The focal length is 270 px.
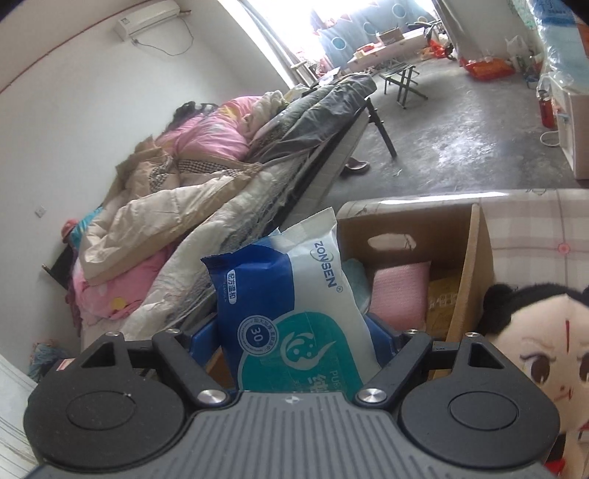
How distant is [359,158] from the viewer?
1614 millimetres

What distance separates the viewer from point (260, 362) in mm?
111

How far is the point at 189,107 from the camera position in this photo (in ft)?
5.44

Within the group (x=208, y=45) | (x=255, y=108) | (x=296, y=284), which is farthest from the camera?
(x=208, y=45)

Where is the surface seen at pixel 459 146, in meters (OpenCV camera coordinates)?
(0.830, -0.528, 1.123)

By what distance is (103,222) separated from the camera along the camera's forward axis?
79.4 centimetres

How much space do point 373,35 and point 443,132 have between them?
2553mm

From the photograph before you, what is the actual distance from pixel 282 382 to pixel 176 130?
62.79 inches

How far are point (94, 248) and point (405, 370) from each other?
90.5 centimetres

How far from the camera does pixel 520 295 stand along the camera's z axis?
0.558 feet

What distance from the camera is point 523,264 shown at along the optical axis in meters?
0.26

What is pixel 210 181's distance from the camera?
79.6cm

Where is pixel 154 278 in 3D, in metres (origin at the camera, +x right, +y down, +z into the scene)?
(-0.369, 0.071, 0.664)

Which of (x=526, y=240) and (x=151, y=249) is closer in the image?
(x=526, y=240)

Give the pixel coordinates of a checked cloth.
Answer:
[534, 228]

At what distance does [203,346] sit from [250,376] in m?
0.03

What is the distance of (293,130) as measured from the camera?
825 millimetres

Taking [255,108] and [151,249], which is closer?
[151,249]
